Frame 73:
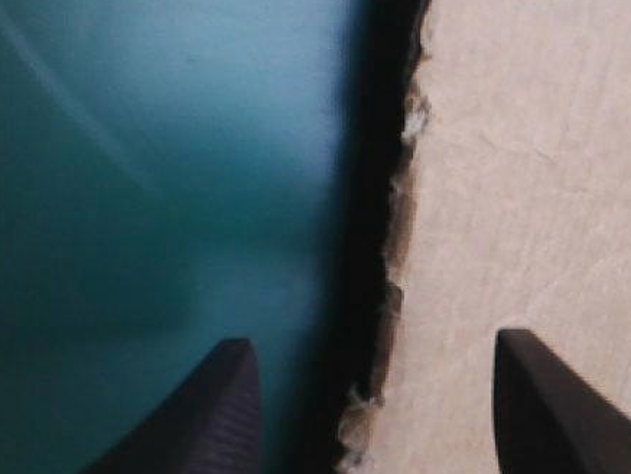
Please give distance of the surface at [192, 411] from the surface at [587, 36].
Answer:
12.3cm
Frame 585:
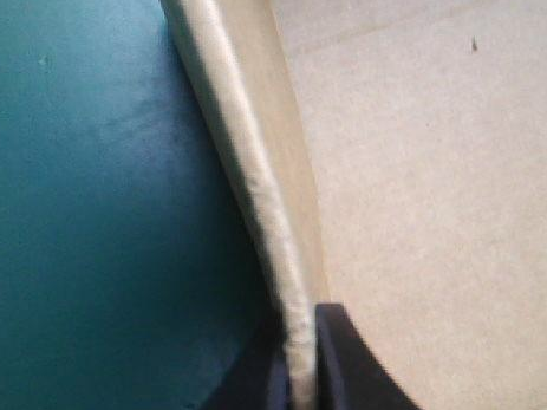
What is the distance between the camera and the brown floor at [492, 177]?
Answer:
20.6cm
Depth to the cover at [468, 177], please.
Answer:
20.4cm
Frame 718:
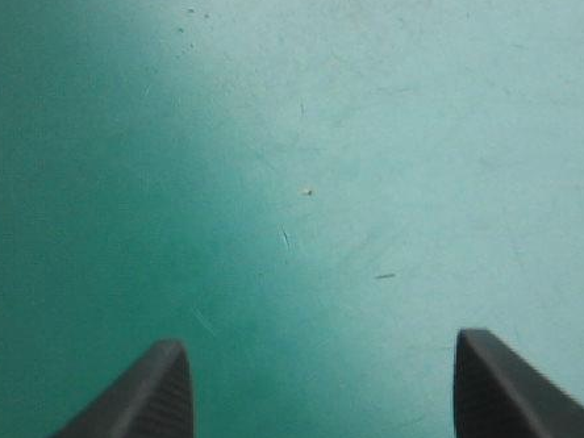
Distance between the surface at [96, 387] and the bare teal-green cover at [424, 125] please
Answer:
19.9cm
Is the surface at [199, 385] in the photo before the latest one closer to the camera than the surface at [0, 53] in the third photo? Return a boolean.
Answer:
true
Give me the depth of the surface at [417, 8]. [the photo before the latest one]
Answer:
19.5cm
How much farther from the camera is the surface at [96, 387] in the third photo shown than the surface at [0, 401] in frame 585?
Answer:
11.7cm
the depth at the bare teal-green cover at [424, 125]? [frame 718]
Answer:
32.0cm
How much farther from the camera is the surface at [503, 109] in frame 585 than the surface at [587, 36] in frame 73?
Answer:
4.4cm
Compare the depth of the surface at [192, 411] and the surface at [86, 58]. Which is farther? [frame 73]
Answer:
the surface at [86, 58]
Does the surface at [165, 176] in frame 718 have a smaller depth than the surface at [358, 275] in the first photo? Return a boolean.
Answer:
false
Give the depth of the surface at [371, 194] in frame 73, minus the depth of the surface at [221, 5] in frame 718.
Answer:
-21.4cm
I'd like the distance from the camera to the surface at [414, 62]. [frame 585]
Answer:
19.7cm
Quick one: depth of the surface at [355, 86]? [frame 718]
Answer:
33.5cm
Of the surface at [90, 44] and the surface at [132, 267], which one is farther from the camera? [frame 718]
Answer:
the surface at [90, 44]
